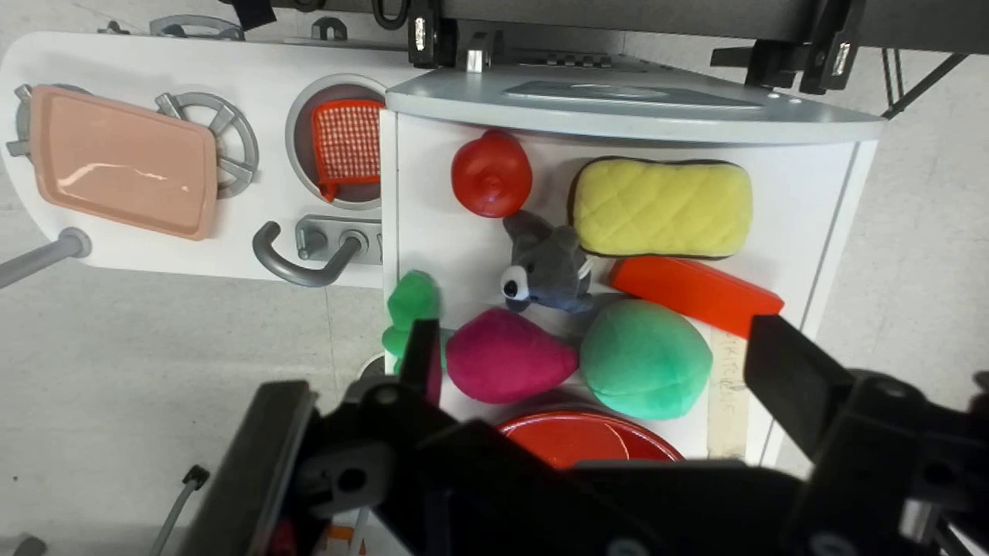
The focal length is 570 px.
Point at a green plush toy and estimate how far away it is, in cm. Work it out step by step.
Location: (644, 348)
Edge pixels: (588, 333), (702, 390)
Apparent span = sqrt((702 - 588)^2 + (390 - 333)^2) = 127 px
Physical span: about 6.4 cm
Depth = focal length * physical span / apparent span = 570 * 6.4 / 127 = 28.7 cm
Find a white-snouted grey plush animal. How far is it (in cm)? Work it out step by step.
Location: (547, 275)
Edge pixels: (511, 261), (589, 261)
Apparent span = 589 - 511 = 78 px
Physical span: about 4.0 cm
Depth = focal length * physical span / apparent span = 570 * 4.0 / 78 = 29.2 cm
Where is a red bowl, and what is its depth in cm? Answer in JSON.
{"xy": [568, 437], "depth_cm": 37.5}
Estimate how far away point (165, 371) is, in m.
1.407
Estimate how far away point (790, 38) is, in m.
0.375
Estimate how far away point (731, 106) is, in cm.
29.5
